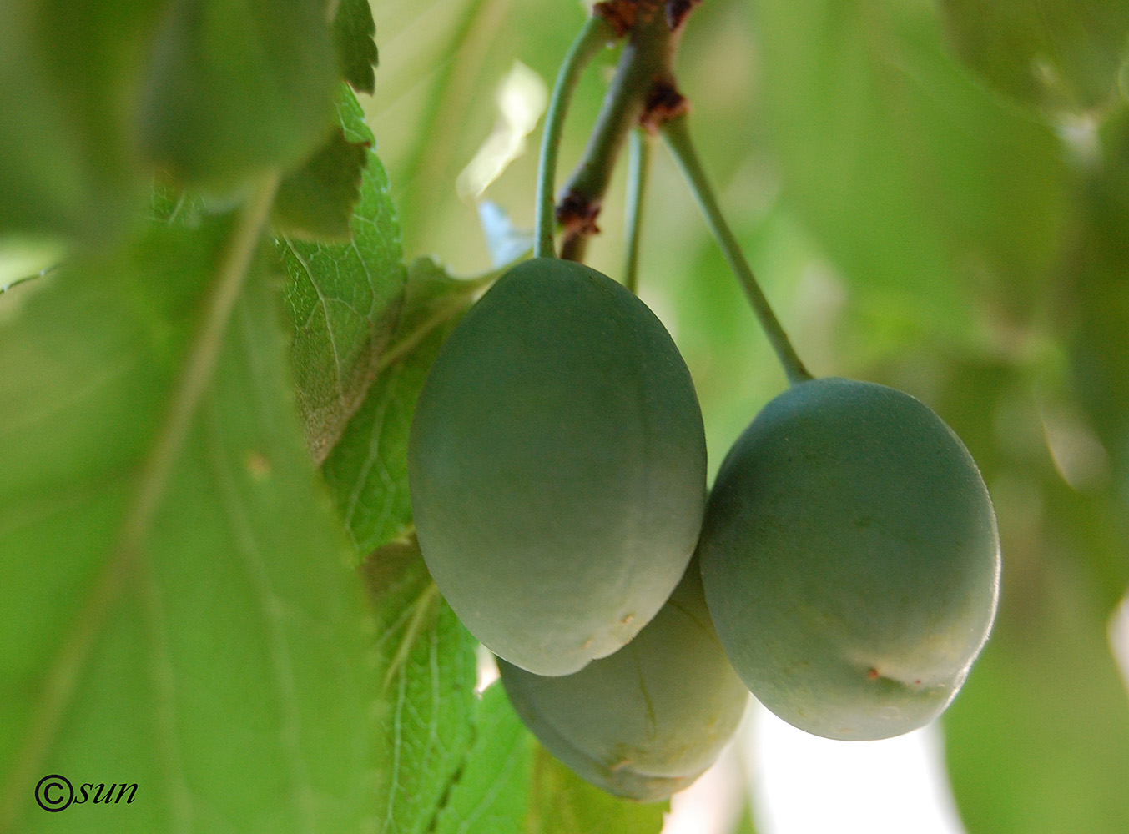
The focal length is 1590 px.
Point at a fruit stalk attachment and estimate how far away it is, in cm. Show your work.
Pixel: (731, 245)
Edge pixels: (670, 121), (798, 380)
Apparent size = sqrt((798 - 670)^2 + (380 - 121)^2) = 289 px
True size ≈ 2.9 cm
Depth = focal length * true size / apparent size = 1590 * 2.9 / 289 = 16.0 cm
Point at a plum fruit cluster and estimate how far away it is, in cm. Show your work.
Pixel: (671, 565)
Edge pixels: (413, 424), (973, 655)
Apparent size = sqrt((973 - 413)^2 + (655 - 424)^2) = 606 px
True size ≈ 4.7 cm
Depth = focal length * true size / apparent size = 1590 * 4.7 / 606 = 12.3 cm
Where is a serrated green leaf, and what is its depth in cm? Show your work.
Pixel: (345, 300)
Edge pixels: (320, 459), (355, 97)
Apparent size = sqrt((355 - 320)^2 + (459 - 97)^2) = 364 px
True size ≈ 3.2 cm
Depth = focal length * true size / apparent size = 1590 * 3.2 / 364 = 14.0 cm
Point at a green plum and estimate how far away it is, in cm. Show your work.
Pixel: (556, 465)
Edge pixels: (553, 671), (563, 262)
Apparent size = sqrt((563 - 553)^2 + (671 - 262)^2) = 409 px
True size ≈ 3.1 cm
Depth = focal length * true size / apparent size = 1590 * 3.1 / 409 = 12.1 cm
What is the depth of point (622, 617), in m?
0.122
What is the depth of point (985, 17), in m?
0.165
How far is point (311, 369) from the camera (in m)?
0.135
